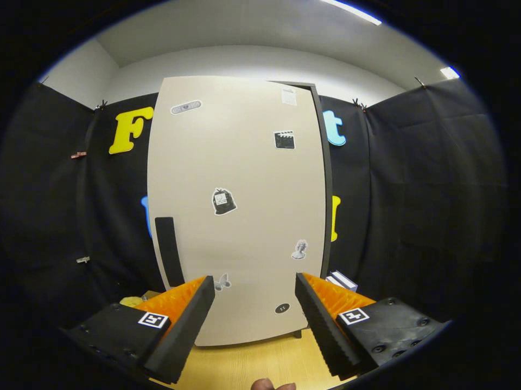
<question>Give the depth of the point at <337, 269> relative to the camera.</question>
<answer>100.0 centimeters</answer>
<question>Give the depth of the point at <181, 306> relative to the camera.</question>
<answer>8.5 centimeters</answer>
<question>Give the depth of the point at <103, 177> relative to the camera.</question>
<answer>65.5 centimeters</answer>
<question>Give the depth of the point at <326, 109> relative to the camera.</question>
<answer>97.1 centimeters</answer>
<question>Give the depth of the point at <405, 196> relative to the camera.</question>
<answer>77.1 centimeters</answer>
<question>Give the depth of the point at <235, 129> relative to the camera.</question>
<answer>30.2 centimeters</answer>
